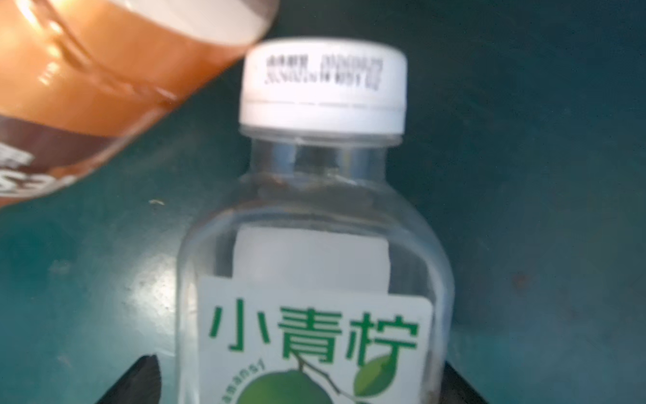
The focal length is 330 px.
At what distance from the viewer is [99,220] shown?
111 mm

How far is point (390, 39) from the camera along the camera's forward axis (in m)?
0.101

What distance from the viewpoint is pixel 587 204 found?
4.52 inches

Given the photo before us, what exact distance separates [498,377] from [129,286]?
138 millimetres

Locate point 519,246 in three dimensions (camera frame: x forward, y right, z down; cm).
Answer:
(11.7, 6.3, 1.3)

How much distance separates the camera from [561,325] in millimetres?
124

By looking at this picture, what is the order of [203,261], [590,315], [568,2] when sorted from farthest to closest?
[590,315] > [568,2] > [203,261]

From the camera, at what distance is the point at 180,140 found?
10.5cm

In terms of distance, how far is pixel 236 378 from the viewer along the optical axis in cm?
7.3

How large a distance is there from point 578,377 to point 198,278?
0.441 ft

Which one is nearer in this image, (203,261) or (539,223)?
(203,261)

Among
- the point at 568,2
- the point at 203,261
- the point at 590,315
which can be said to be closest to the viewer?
the point at 203,261

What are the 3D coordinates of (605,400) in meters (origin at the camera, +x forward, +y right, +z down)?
(0.131, 0.095, 0.064)

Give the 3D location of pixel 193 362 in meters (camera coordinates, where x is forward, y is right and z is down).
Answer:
(0.073, -0.030, 0.034)

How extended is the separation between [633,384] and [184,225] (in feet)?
0.532

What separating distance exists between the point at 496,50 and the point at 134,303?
0.483 feet

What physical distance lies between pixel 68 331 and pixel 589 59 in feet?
0.659

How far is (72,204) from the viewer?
10.9 centimetres

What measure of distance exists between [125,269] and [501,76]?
141mm

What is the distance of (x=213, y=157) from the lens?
107mm

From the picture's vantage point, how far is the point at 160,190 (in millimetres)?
109

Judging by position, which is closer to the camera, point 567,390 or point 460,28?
point 460,28

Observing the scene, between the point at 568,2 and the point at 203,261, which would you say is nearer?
the point at 203,261
